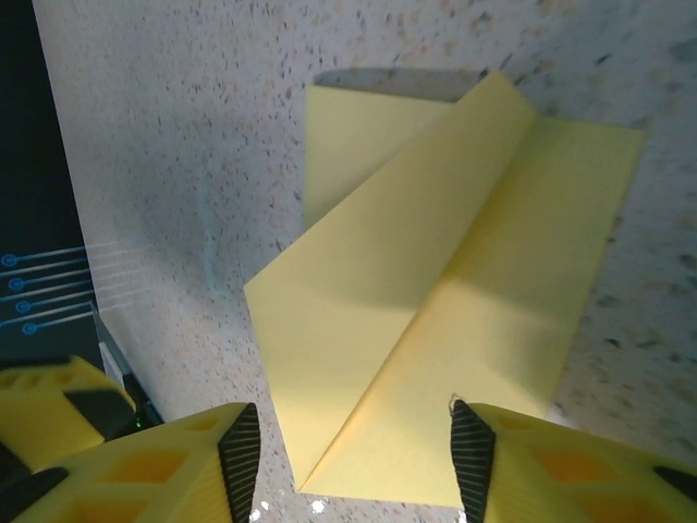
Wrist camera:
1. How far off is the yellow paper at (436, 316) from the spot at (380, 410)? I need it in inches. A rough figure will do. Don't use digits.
Two inches
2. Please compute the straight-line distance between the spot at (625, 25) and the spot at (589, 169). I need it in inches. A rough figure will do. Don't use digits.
One inch
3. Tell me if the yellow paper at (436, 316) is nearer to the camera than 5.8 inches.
Yes
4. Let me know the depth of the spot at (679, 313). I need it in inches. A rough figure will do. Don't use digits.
Three inches
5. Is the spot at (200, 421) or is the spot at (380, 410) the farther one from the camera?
The spot at (380, 410)
